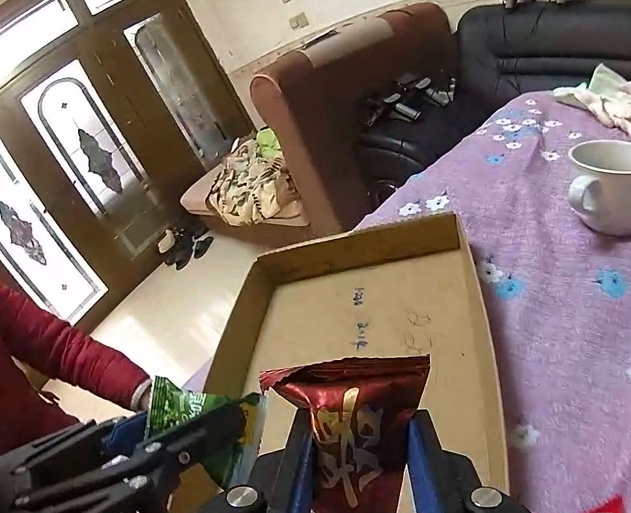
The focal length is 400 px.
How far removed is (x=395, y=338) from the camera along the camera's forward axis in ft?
0.971

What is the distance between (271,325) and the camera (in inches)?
14.70

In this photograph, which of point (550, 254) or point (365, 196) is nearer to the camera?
point (550, 254)

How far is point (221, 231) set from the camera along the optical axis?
105.91 inches

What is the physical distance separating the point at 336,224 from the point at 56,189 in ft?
7.175

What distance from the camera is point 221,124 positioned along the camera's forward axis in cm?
321.2

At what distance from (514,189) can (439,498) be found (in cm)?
38.0

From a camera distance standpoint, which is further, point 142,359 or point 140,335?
point 140,335

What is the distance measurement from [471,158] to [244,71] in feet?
9.797

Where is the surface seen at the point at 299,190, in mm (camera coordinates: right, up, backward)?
(-67, 263, -1577)

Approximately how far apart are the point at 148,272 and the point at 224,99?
155.2cm

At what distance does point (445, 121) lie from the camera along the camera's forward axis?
1.336 metres

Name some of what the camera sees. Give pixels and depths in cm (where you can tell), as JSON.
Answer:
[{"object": "red padded jacket", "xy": [12, 336]}, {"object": "white ceramic mug", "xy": [614, 186], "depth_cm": 24.4}]

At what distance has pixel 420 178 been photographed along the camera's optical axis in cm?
48.1

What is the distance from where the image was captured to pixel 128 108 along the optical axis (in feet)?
8.764

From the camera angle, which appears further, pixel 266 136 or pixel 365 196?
pixel 266 136

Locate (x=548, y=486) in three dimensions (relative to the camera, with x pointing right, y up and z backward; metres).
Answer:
(0.126, -0.123, -0.164)

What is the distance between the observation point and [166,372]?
1.884m
